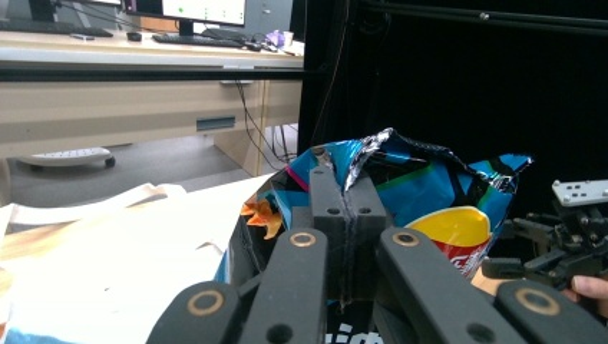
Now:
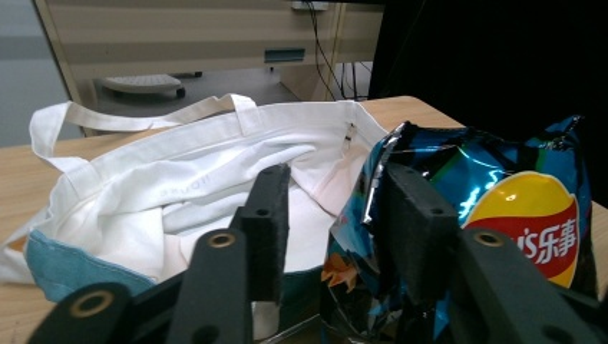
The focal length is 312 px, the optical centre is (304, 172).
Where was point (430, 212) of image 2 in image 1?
on the gripper
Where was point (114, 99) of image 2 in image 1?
[31, 174]
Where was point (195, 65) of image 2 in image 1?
[125, 137]
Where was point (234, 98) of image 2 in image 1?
[165, 188]
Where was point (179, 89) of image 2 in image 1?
[109, 159]
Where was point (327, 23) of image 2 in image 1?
[254, 93]
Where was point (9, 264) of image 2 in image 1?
out of view
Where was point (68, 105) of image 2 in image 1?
[7, 207]
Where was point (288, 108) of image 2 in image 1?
[213, 192]
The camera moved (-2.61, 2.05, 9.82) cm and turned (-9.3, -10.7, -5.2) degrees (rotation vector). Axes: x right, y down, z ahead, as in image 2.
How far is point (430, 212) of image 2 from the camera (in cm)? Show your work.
Same point in image 1: it moves with the camera, so can't triangulate
Depth ≈ 7.4 cm
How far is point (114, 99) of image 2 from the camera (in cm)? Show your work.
Same point in image 1: (31, 174)
Lens distortion: small
Without the rotation = (31, 174) rotated by (9.3, 10.7, 5.2) degrees = (120, 106)
Parallax in y = 106 - 99 = 7 px, too small to triangulate
Depth ≈ 172.3 cm
